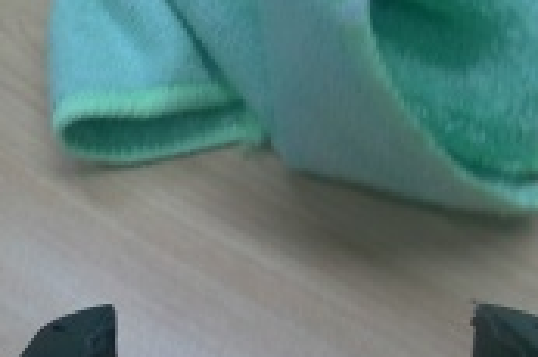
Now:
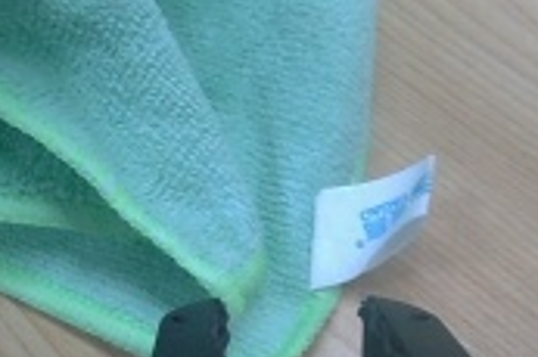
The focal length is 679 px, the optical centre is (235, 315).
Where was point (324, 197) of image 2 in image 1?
moved
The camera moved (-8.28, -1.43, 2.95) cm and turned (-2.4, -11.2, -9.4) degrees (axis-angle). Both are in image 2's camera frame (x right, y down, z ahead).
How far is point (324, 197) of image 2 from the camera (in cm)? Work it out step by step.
Match in image 1: it moved, so can't triangulate
Depth by eye ≈ 14.8 cm
